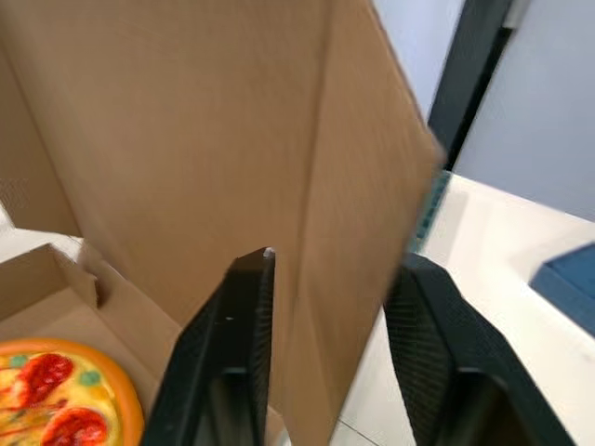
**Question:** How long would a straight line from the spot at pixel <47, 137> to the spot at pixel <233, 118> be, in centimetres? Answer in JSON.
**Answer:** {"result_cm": 20.3}

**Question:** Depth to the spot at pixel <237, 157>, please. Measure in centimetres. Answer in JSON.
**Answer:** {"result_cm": 11.8}

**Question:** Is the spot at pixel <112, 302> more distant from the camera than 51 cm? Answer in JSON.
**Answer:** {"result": false}

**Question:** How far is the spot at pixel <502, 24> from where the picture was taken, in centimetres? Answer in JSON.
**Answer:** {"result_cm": 57.8}

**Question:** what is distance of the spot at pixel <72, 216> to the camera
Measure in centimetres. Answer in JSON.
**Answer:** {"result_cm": 30.3}

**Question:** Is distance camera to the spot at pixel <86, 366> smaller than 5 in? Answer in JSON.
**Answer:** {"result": false}

